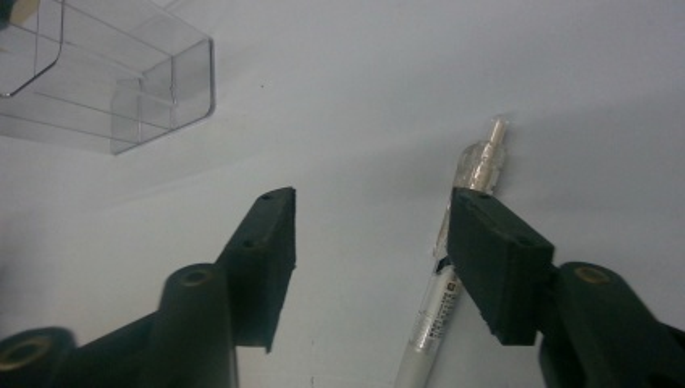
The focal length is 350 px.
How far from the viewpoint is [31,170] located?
1.215 feet

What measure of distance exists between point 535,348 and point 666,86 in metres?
0.10

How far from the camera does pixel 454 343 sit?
14.2cm

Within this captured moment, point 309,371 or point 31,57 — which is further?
point 31,57

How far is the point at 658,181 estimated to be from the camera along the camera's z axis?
11.7cm

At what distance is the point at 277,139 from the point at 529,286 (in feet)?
0.52

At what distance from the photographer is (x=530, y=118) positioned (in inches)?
5.43

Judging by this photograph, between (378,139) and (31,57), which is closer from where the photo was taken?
(378,139)

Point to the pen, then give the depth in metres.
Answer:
[433, 322], 0.139 metres

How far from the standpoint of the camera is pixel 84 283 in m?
0.29

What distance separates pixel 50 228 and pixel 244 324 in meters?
0.37

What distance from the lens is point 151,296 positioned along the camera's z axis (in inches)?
9.61

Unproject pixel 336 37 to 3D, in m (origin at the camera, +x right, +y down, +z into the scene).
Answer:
(-0.003, -0.084, 0.189)

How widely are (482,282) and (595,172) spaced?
0.256 feet

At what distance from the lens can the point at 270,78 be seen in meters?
0.21

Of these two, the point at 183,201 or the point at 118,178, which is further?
the point at 118,178

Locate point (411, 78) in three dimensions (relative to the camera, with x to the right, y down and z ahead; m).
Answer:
(0.033, -0.054, 0.165)

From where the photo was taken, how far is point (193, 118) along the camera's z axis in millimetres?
237
